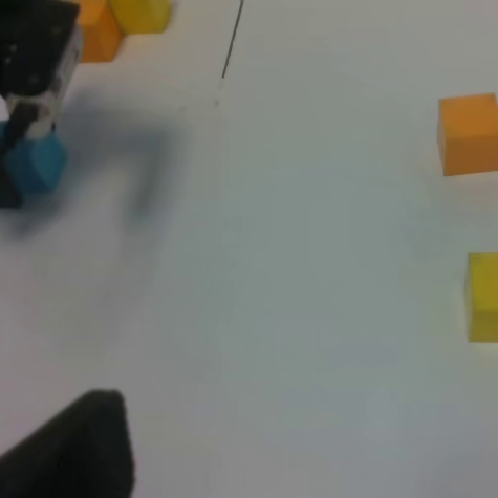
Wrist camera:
The distance separating the blue block at column 35, row 168 from the fingertips is 373 mm.
The orange block at column 471, row 130 lies to the gripper's right.
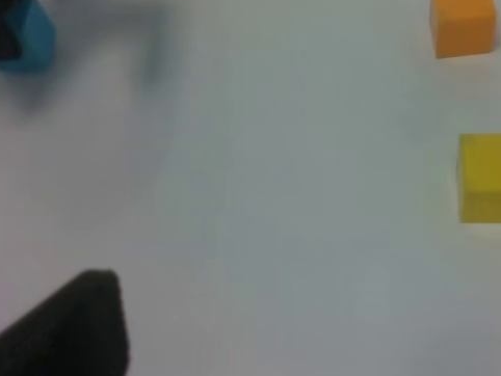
The distance separating the yellow cube at column 495, row 169 from the fingertips is 242 mm.
The orange block at column 463, row 12 lies to the gripper's right.
